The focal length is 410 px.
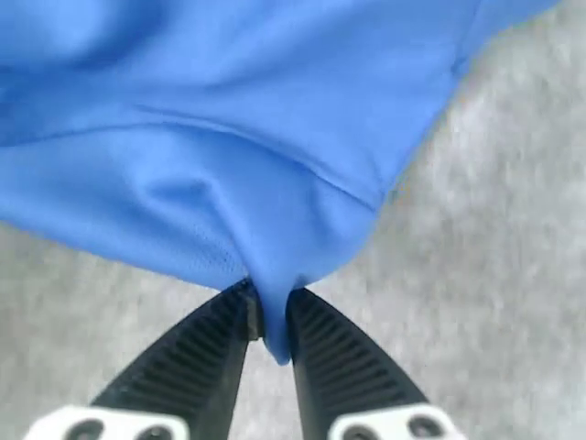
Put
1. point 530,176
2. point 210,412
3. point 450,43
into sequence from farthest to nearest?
point 530,176, point 450,43, point 210,412

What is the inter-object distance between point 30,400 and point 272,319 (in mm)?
153

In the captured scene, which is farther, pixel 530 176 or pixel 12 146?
pixel 530 176

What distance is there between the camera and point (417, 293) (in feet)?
0.613

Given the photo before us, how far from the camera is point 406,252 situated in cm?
17.9

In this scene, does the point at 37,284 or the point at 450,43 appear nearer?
the point at 450,43

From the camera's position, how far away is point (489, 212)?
0.174m

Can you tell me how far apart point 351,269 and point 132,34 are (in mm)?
122

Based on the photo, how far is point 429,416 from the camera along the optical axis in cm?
7.5

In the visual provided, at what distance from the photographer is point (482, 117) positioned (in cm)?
16.0

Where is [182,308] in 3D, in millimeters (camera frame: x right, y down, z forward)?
(-54, 39, 185)

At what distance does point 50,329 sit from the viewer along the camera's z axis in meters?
0.185

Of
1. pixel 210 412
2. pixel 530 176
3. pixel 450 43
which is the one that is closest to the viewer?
pixel 210 412

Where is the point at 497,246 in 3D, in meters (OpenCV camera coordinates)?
(0.085, 0.011, 0.180)

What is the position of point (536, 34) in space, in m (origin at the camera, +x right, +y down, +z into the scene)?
(0.085, -0.067, 0.150)

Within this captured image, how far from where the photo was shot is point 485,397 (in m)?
0.211

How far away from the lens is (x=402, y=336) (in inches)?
7.69

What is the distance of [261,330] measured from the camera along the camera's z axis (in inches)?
4.92

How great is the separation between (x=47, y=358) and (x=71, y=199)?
9.1cm

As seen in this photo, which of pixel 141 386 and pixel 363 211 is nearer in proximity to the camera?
pixel 141 386

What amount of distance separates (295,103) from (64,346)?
0.151 meters

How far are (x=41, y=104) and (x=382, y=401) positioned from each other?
147 mm

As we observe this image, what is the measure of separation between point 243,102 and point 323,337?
8.7 centimetres
